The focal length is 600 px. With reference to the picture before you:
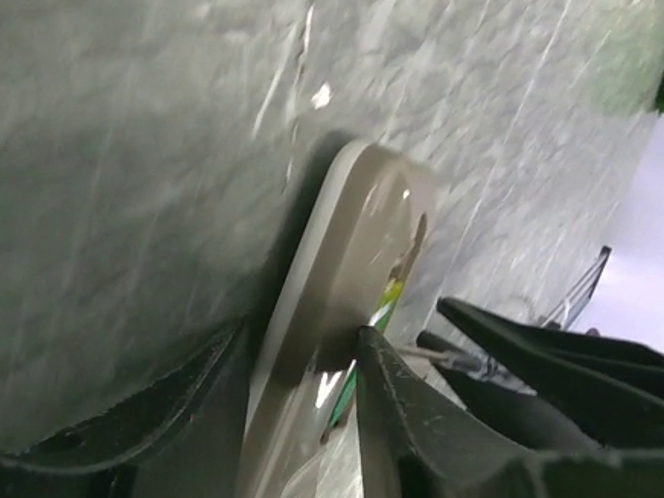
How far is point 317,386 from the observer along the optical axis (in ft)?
0.498

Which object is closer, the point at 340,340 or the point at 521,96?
the point at 340,340

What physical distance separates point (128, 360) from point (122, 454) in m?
0.057

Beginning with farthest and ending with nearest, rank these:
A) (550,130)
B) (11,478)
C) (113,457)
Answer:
(550,130) > (113,457) > (11,478)

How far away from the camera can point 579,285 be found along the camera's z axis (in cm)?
64.9

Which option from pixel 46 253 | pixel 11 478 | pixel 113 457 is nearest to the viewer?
pixel 11 478

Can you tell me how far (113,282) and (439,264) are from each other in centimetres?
16.8

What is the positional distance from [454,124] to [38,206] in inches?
5.85

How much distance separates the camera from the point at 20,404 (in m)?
0.105

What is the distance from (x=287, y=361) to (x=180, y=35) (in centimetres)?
7.7

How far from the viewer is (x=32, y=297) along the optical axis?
9.8 centimetres

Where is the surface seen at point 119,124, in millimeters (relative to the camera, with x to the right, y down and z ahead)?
(-35, -21, 98)

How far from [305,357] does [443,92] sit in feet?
0.322

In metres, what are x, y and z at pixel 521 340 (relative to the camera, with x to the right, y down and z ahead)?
(0.064, 0.031, 0.199)

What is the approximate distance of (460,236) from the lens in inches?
10.29

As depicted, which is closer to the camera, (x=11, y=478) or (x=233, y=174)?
(x=11, y=478)

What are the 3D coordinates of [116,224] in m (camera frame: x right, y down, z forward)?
(-0.038, -0.004, 0.106)

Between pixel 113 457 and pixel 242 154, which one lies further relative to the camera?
pixel 242 154

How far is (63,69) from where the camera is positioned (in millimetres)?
87

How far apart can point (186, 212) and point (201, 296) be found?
0.92 inches

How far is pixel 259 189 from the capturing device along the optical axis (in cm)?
13.5

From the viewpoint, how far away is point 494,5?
0.193 metres

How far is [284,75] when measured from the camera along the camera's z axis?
126 mm
